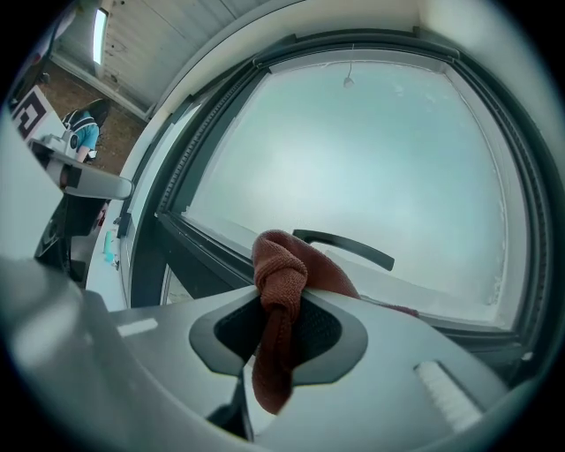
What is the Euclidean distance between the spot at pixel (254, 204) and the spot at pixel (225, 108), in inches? They're about 16 inches apart.
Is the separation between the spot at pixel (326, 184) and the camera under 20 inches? Yes.
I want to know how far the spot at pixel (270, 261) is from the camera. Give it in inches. Close to 4 inches.
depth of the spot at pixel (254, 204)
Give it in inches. About 10 inches from the camera.
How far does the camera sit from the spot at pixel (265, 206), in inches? It's 10 inches away.
